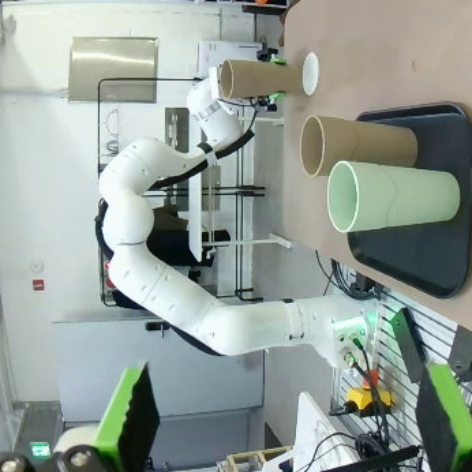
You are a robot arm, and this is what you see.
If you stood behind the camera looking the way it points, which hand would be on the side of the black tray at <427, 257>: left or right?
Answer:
right
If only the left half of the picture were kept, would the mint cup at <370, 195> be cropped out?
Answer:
yes
